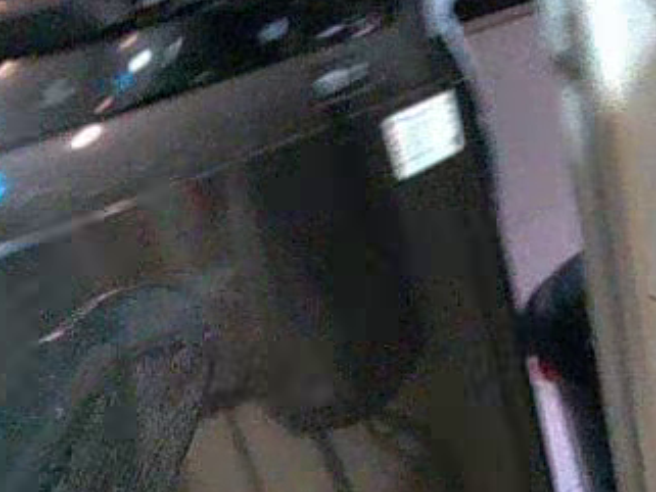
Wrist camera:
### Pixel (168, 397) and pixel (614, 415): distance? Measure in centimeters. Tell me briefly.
Looks like 71.7cm.

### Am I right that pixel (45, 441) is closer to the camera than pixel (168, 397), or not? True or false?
true

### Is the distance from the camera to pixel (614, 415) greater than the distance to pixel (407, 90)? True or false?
true

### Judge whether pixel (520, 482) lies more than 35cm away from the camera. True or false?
true

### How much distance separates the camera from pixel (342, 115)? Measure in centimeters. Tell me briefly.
Approximately 60.1cm.

